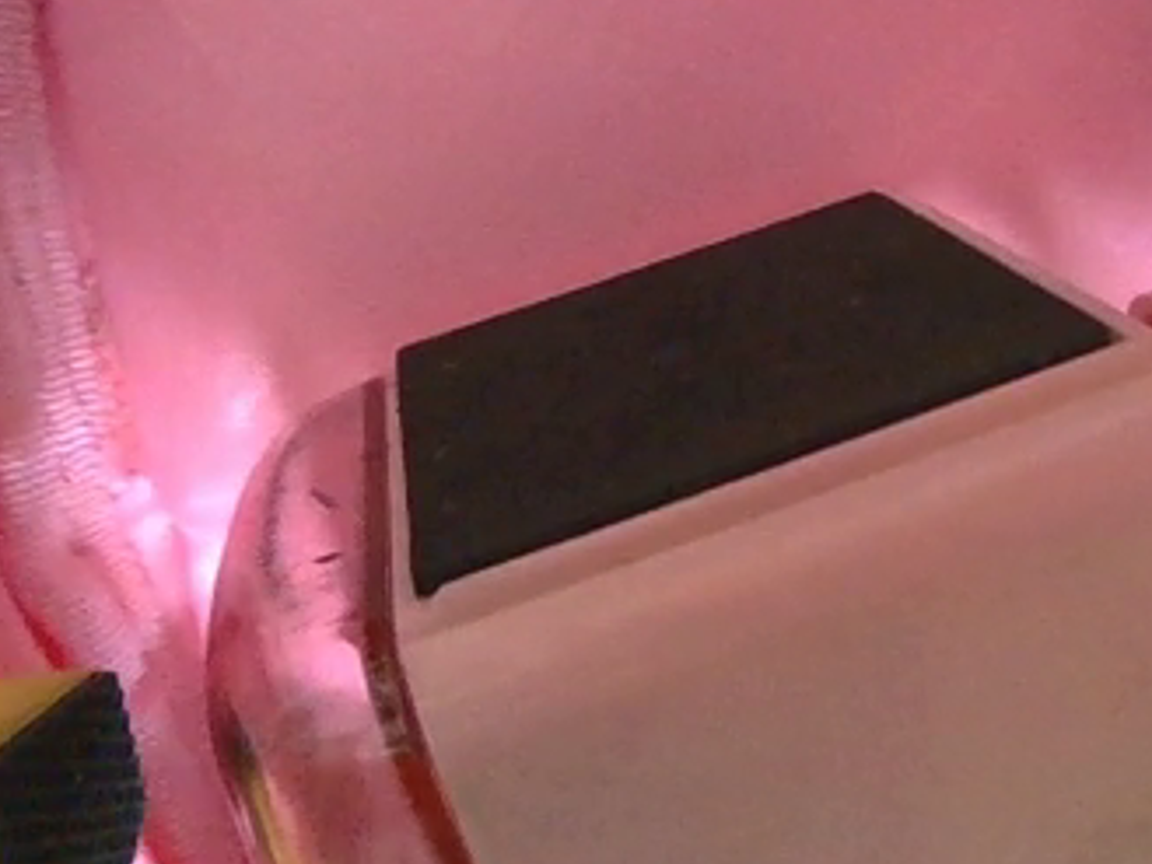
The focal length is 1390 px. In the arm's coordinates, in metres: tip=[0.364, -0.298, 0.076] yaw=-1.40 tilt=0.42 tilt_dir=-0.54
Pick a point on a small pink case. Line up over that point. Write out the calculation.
Small pink case: at (810, 582)
Spot straight below the gripper: (718, 742)
Gap right in the image ≈ 0.004 m
Gap up in the image ≈ 0.015 m
Image right, in the arm's axes = (cos(yaw), sin(yaw)) = (cos(-1.40), sin(-1.40)) = (0.170, -0.985)
Image up, in the arm's axes = (-sin(yaw), cos(yaw)) = (0.985, 0.170)
Move = gap right * image right + gap up * image up = 0.004 * (0.170, -0.985) + 0.015 * (0.985, 0.170) = (0.015, -0.001) m
New position = tip + move = (0.364, -0.298) + (0.015, -0.001) = (0.379, -0.299) m
Length of the move = sqrt(0.015^2 + (-0.001)^2) = 0.015 m
Lined up to begin with (within 0.02 m)? 0.015 < 0.02, so yes
